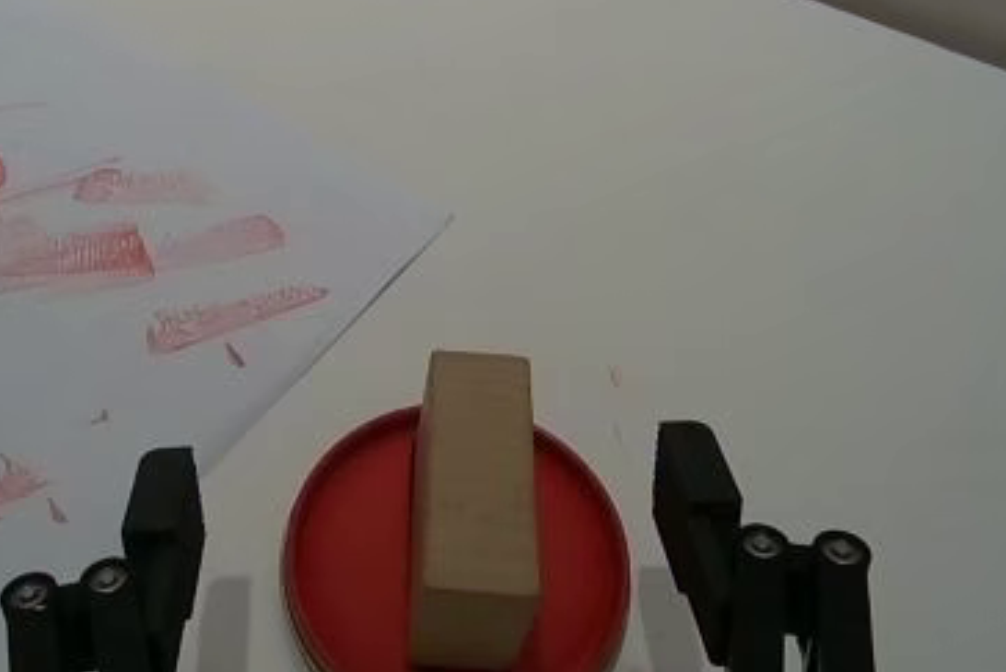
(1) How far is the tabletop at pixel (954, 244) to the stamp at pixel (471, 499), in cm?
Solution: 17.1 centimeters
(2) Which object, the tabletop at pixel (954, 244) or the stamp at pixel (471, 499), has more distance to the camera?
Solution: The tabletop
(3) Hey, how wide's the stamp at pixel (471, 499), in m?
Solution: 0.020 meters
